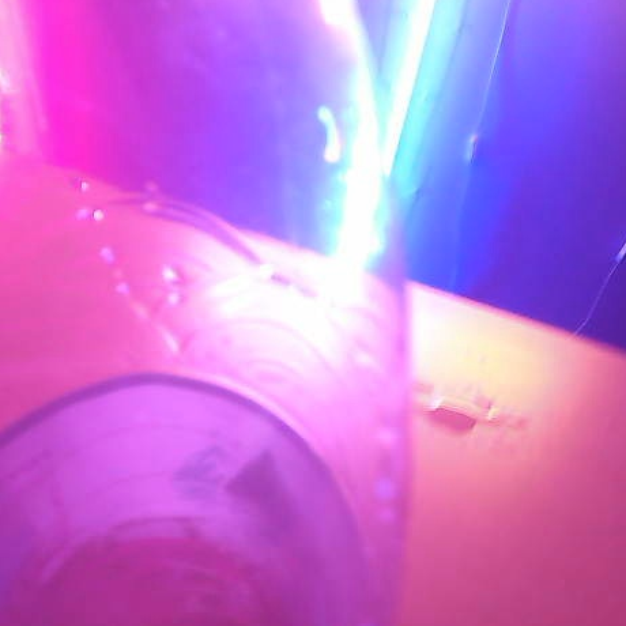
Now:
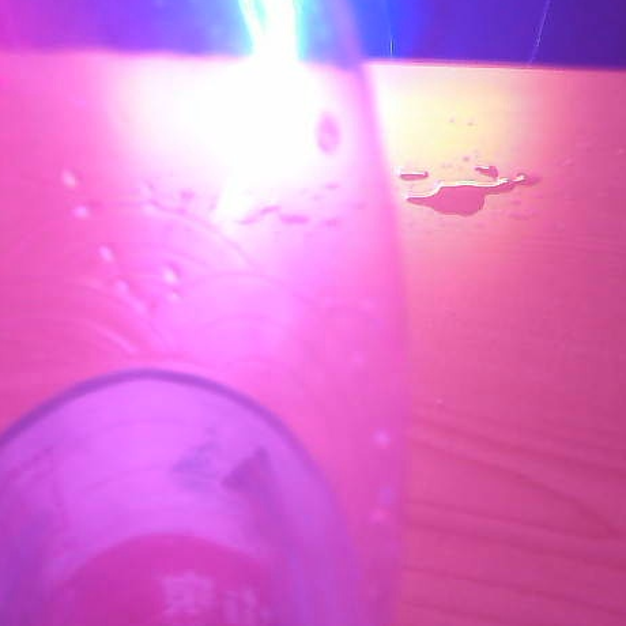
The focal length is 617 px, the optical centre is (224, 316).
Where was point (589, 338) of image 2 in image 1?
[529, 552]
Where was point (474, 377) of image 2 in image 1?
[418, 553]
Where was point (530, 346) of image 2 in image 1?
[475, 543]
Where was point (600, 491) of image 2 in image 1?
out of view
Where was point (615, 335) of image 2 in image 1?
[552, 557]
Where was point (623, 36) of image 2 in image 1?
out of view
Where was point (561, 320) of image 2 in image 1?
[509, 530]
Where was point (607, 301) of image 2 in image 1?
[555, 527]
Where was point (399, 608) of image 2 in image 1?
out of view
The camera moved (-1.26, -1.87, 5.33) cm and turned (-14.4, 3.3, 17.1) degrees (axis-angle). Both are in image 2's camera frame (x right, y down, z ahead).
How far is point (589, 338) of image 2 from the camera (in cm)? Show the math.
Match in image 1: (529, 552)
Lens distortion: small
Without the rotation = (529, 552) rotated by (14.4, -3.3, -17.1) degrees = (504, 299)
Shift in x = 504 - 589 = -85 px
Pixels from centre = 504 - 224 = 280 px
Depth = (focal length × move right - pixels from centre × move ahead) / shift = (617 × (-1.26) - 280 × 5.33) / (-85) = (-777.42 - 1492.4) / (-85) = -2269.82 / (-85) = 26.7 cm
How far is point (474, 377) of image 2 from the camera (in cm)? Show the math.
Match in image 1: (418, 553)
Lens distortion: small
Without the rotation = (418, 553) rotated by (14.4, -3.3, -17.1) degrees = (406, 331)
Shift in x = 406 - 474 = -68 px
Pixels from centre = 406 - 224 = 182 px
Depth = (focal length × move right - pixels from centre × move ahead) / shift = (617 × (-1.26) - 182 × 5.33) / (-68) = (-777.42 - 970.06) / (-68) = -1747.48 / (-68) = 25.7 cm
